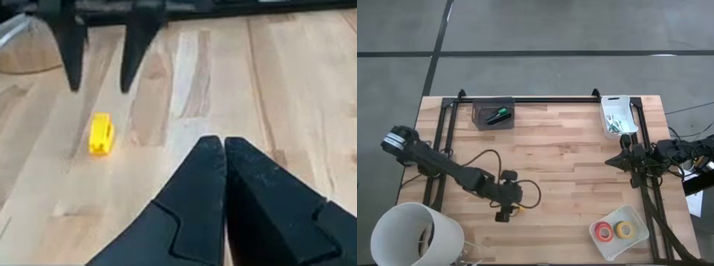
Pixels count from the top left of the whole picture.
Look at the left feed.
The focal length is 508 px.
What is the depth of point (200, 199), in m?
0.08
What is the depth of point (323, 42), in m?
0.67
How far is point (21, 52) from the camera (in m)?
0.66
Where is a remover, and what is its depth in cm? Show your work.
Pixel: (97, 131)
Edge pixels: (101, 112), (101, 156)
Span in pixels = 156 - 112 = 44 px
Real span: about 4.2 cm
Depth = focal length * real span / span in pixels = 508 * 4.2 / 44 = 48.5 cm
